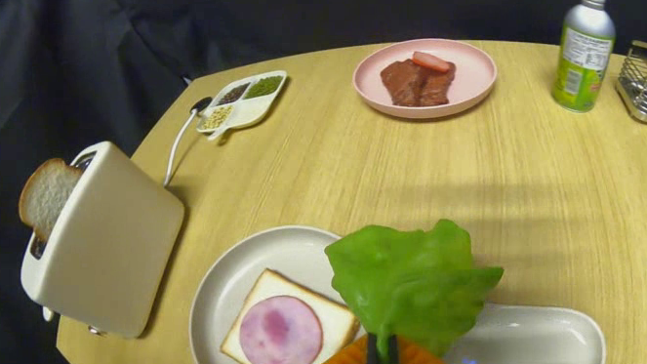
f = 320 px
A straight line from pixel [590, 345] to the square bread slice at [259, 307] would be 289 millimeters long.
The distance separating pixel [603, 352] and pixel [282, 81] is roughly 622 millimeters.
The distance from the camera to the square bread slice at [259, 307] is 263 millimeters.
Given pixel [183, 77] and pixel [626, 206], the farther one from the lens is pixel [183, 77].
The depth of pixel [282, 81] is 557 millimeters.
Out of pixel [155, 105] and pixel [497, 14], the one further from the camera is pixel [155, 105].
The depth of pixel [603, 352] is 138 millimeters.
The range from the camera to pixel [590, 345] is 152 millimeters.
